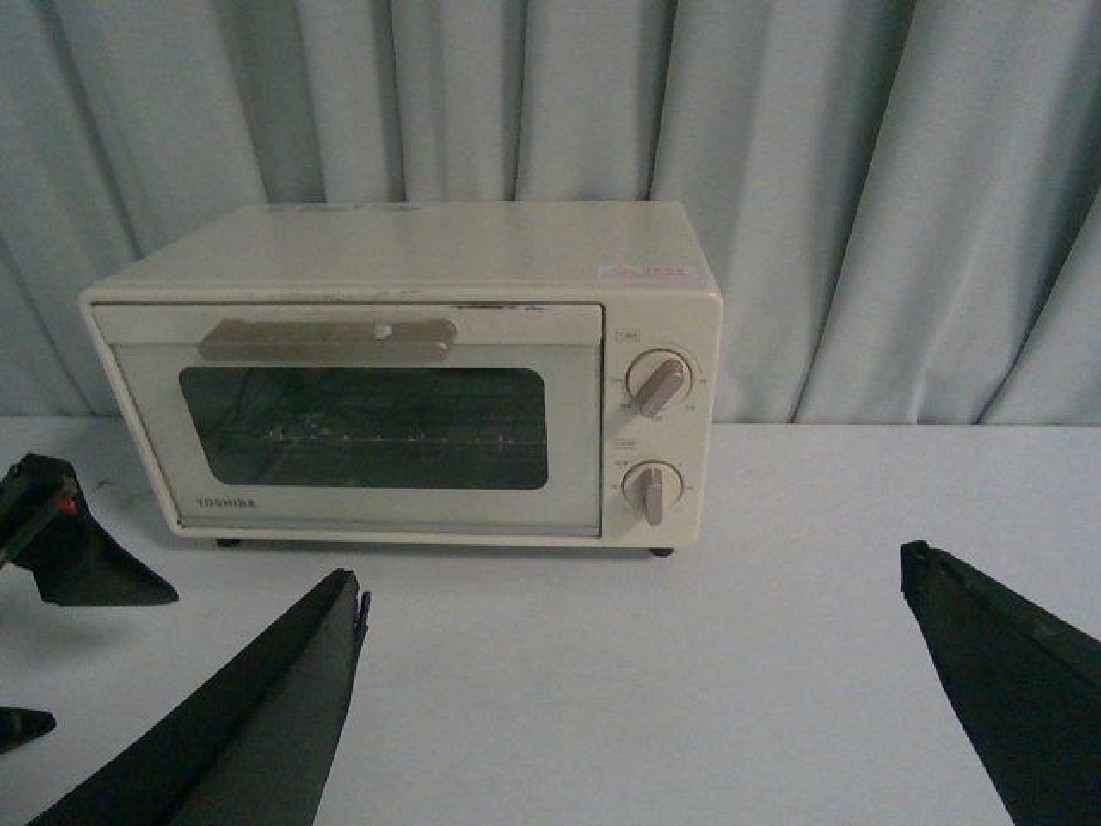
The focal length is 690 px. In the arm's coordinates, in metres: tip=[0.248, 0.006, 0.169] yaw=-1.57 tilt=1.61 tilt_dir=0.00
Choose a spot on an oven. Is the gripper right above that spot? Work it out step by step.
Oven: pixel (415, 362)
Going straight down, the gripper lands: below the image
Error right in the image: about -0.080 m
Error up in the image: about 0.253 m
Image right, in the arm's axes = (cos(yaw), sin(yaw)) = (cos(-1.57), sin(-1.57)) = (0.001, -1.000)
Image up, in the arm's axes = (-sin(yaw), cos(yaw)) = (1.000, 0.001)
Move = error right * image right + error up * image up = -0.080 * (0.001, -1.000) + 0.253 * (1.000, 0.001) = (0.253, 0.080) m
Goal = tip + move = (0.248, 0.006) + (0.253, 0.080) = (0.501, 0.086) m
Length of the move = sqrt(0.253^2 + 0.080^2) = 0.265 m
Lined up (within 0.02 m)? 0.265 >= 0.02, so no
